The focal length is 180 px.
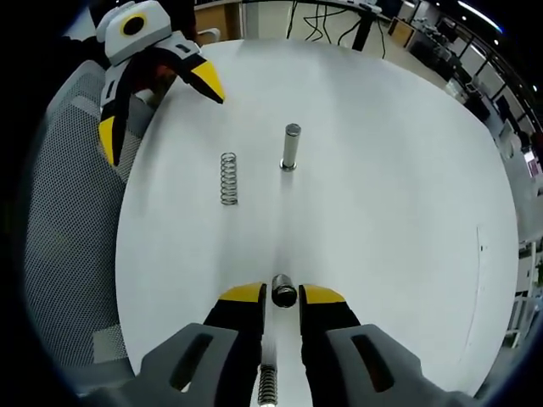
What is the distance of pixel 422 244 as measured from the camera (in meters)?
0.16

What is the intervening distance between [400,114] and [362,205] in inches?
8.05

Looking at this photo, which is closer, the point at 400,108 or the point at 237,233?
the point at 237,233

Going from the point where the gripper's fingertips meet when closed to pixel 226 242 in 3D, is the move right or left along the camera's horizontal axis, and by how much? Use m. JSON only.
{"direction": "left", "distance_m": 0.051}

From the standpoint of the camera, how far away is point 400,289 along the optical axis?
5.86 inches

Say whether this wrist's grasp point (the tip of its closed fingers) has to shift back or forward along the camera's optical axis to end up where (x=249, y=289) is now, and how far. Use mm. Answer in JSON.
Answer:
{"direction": "back", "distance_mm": 29}

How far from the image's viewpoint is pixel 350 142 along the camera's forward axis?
195 millimetres

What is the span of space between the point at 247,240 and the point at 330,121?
0.17 meters

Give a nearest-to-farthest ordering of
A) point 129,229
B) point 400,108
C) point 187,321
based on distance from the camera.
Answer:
1. point 187,321
2. point 129,229
3. point 400,108

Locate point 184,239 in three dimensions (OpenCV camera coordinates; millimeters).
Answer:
(-92, 32, 157)

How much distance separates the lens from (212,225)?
0.16m

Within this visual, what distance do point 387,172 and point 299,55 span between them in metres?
0.28

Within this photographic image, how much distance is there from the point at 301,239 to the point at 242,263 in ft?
0.19

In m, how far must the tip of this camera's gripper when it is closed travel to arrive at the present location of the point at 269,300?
0.03

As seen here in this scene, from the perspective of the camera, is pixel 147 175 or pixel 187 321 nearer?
pixel 187 321

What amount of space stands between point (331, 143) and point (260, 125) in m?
0.09

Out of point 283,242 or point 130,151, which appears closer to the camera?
point 283,242

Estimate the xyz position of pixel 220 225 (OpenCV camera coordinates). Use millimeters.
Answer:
(-55, 17, 163)

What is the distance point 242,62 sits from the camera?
0.798ft

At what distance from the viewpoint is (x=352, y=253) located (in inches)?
6.28

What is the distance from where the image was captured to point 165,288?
0.14m

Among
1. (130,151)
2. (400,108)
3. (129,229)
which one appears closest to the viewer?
(129,229)

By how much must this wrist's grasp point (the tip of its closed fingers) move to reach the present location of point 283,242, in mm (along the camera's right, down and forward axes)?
(1, -30, 35)

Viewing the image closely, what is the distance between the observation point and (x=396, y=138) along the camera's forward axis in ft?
0.67

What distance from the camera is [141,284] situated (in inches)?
5.51

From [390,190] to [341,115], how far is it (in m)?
0.12

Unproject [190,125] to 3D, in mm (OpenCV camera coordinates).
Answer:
(-114, -107, 197)
